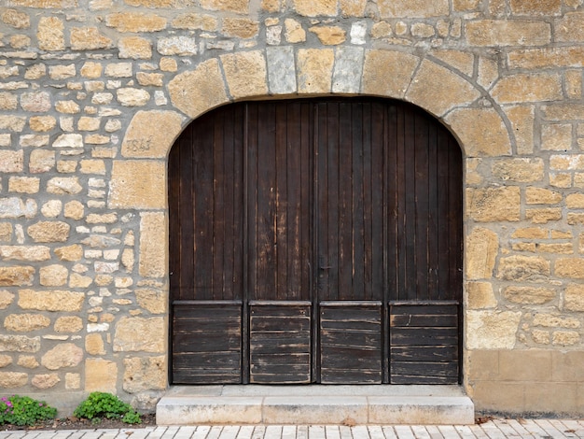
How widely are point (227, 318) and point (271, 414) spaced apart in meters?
0.82

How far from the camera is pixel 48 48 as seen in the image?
15.7 ft

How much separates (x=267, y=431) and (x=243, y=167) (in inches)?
78.0

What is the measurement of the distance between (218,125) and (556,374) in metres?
3.16

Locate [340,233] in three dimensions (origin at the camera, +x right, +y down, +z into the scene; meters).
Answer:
(0.38, 0.11, 5.07)

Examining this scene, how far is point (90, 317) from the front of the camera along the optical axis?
4.78 m

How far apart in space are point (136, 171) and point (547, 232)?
3.07m

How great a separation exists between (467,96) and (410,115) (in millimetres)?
468

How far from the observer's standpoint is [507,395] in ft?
15.7

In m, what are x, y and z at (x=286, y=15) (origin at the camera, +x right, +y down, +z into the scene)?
(-0.04, -1.52, 4.82)

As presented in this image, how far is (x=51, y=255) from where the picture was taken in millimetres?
4793

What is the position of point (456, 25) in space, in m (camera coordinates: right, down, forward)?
(1.22, -1.44, 4.80)

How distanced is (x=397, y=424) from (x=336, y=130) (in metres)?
2.27

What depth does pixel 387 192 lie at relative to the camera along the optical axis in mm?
5043

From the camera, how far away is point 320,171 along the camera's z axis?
508cm

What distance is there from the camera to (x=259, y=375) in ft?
16.7

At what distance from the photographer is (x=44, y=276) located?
4.79 meters

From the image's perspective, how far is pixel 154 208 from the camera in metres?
4.82
